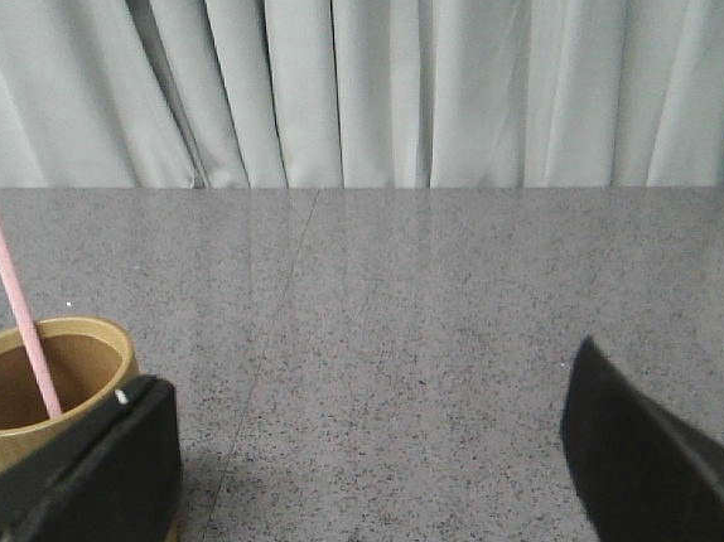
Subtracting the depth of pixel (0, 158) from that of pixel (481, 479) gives -16.2 inches.
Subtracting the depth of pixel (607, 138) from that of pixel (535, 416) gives -11.5 inches.
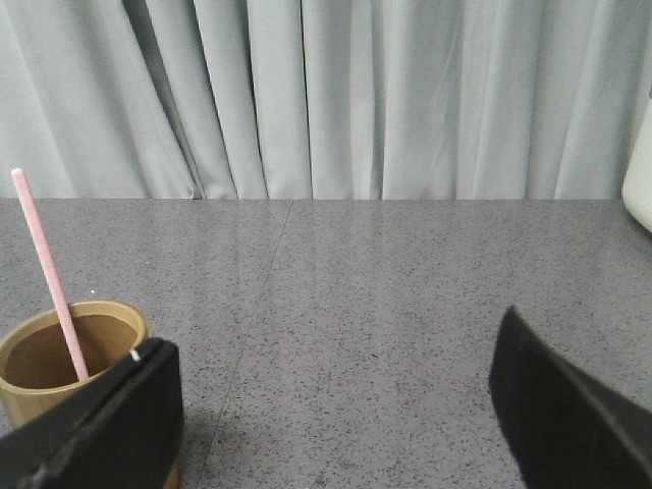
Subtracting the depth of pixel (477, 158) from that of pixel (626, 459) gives -26.4 inches.
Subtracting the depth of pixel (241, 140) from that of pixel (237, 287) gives -7.3 inches.
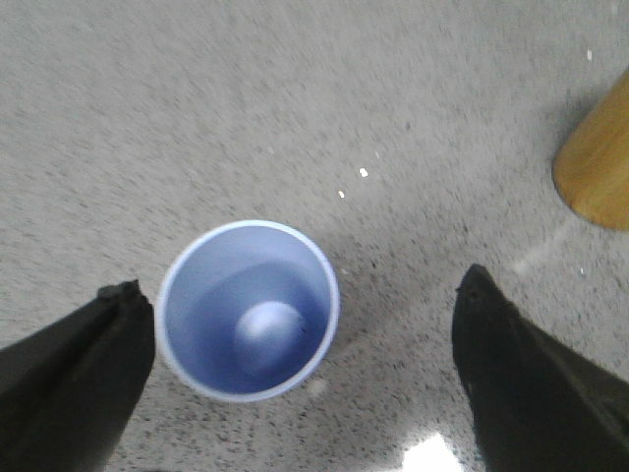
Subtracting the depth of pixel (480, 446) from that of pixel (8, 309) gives 8.7 inches.
